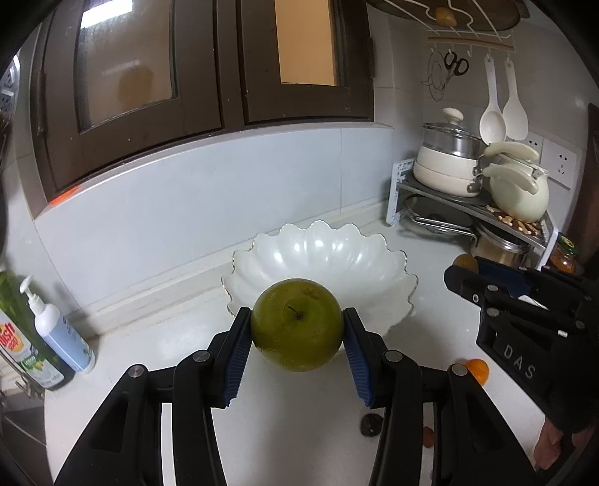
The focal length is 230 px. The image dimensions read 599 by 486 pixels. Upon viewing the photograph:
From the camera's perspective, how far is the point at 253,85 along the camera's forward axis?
342mm

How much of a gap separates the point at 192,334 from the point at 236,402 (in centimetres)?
14.0

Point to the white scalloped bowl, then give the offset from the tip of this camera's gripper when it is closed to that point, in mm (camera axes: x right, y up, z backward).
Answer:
(318,258), offset (41, 26, -308)

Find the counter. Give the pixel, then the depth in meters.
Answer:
(150,355), 0.283 meters

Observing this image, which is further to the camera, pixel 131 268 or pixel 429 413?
pixel 131 268

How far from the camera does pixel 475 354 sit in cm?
24.5

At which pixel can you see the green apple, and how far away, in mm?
(298, 323), 96 mm

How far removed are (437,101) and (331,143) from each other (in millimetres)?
329

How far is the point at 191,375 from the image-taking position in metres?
0.061

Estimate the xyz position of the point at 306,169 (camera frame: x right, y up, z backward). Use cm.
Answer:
(1.7, 16.2, -42.1)

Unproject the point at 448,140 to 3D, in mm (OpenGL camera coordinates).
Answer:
(311, 234, -354)

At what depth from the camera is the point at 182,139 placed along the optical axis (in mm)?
328

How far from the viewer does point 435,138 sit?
0.379m

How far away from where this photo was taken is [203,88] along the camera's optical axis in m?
0.299

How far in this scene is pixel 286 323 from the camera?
9.6 cm

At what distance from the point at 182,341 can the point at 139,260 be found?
0.503ft

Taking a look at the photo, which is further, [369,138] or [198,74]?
[369,138]

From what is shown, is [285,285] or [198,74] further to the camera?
[198,74]

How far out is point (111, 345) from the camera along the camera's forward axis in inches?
11.31

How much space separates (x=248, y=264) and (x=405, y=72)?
24.24 inches
